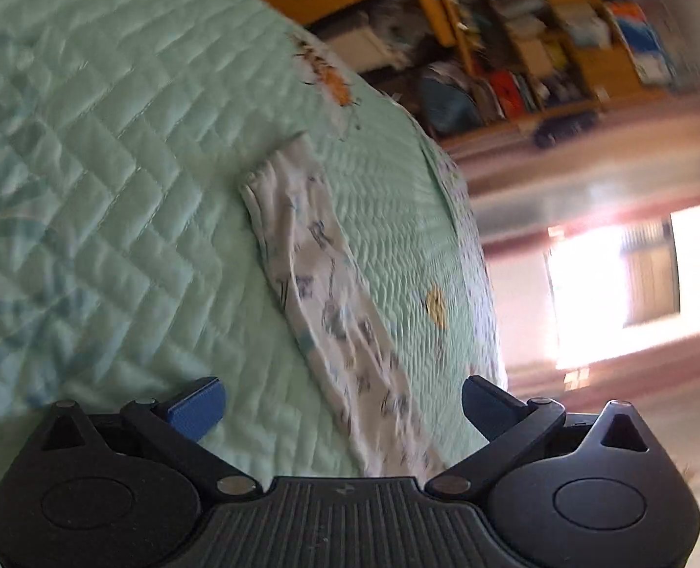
Query: I need to know which of the point at (288,417) and the point at (411,89) is farther from the camera.
Result: the point at (411,89)
Query: how far is it the point at (415,229) to the point at (411,89)
Spell it out.
Result: one thousand six hundred eighty-six millimetres
Query: Checking: how far is the point at (338,10) from my camera right now? Spell it out.
Result: one thousand thirty-nine millimetres
